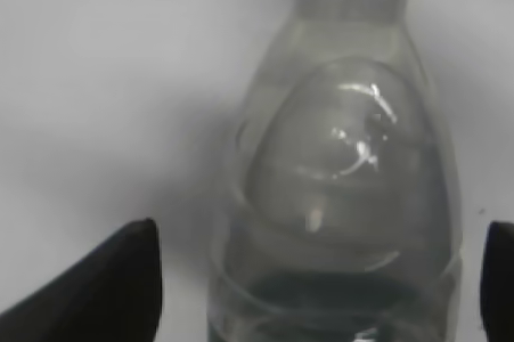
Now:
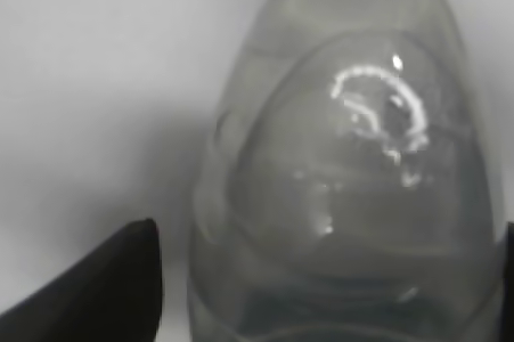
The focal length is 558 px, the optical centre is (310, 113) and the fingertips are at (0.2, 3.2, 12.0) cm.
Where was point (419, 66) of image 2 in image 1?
[393, 90]
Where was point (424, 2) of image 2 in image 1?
[395, 41]
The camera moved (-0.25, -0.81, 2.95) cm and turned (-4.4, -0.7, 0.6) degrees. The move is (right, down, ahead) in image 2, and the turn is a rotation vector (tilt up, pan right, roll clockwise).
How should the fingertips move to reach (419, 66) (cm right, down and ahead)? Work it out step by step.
In image 1: (393, 90)
Lens distortion: small
Corrected for the turn = (393, 90) rotated by (4.4, 0.7, -0.6) degrees = (400, 46)
Parallax in y = 46 - 66 = -20 px
Pixels from centre = 46 - 113 = -67 px
Depth = (focal length * move down - pixels from centre * move ahead) / parallax = (558 * (-0.81) - (-67) * 2.95) / (-20) = (-451.98 - (-197.65)) / (-20) = -254.33 / (-20) = 12.7 cm
Right of the camera = (x - centre x) * depth / focal length = (419 - 310) * 12.7 / 558 = 2.5 cm
Down from the camera = (y - centre y) * depth / focal length = (66 - 113) * 12.7 / 558 = -1.1 cm
Offset = (right, down, depth) - fingertips = (2.5, -1.1, 12.7) - (0.2, 3.2, 12.0) = (2.3, -4.3, 0.7) cm
Between the fingers? no
